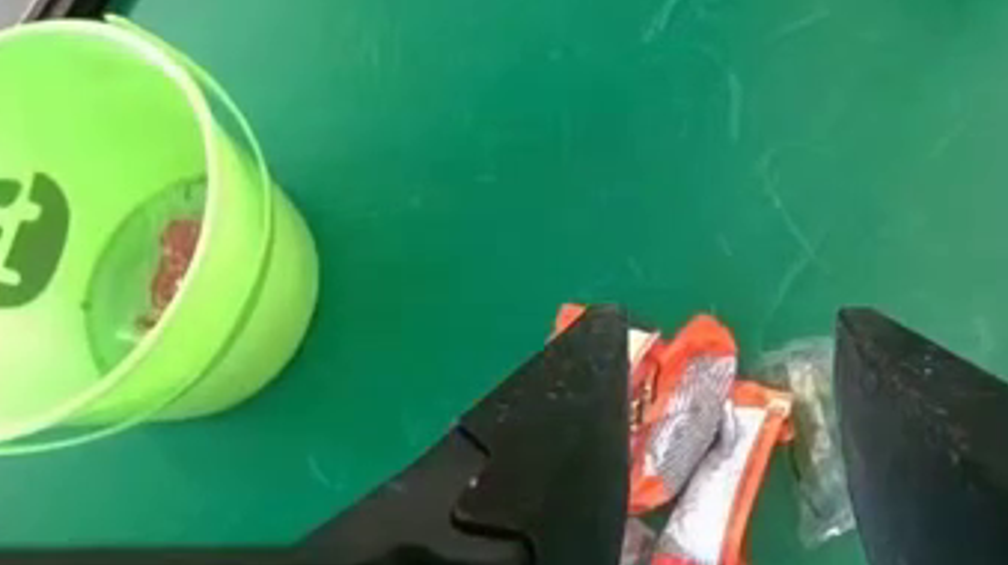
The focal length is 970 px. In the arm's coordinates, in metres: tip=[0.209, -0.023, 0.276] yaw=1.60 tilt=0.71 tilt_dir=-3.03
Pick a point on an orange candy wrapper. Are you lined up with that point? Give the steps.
Orange candy wrapper: pixel (703, 542)
Spot straight below the gripper: (729, 482)
Offset right in the picture ~ -0.010 m
Offset up in the picture ~ -0.021 m
Picture right, in the arm's axes = (cos(yaw), sin(yaw)) = (cos(1.60), sin(1.60)) = (-0.029, 1.000)
Picture up, in the arm's axes = (-sin(yaw), cos(yaw)) = (-1.000, -0.029)
Move = offset right * picture right + offset up * picture up = -0.010 * (-0.029, 1.000) + (-0.021) * (-1.000, -0.029) = (0.021, -0.009) m
New position = tip + move = (0.209, -0.023) + (0.021, -0.009) = (0.230, -0.032) m
Length of the move = sqrt(0.021**2 + (-0.009)**2) = 0.023 m
Lined up (within 0.02 m)? 0.023 >= 0.02, so no
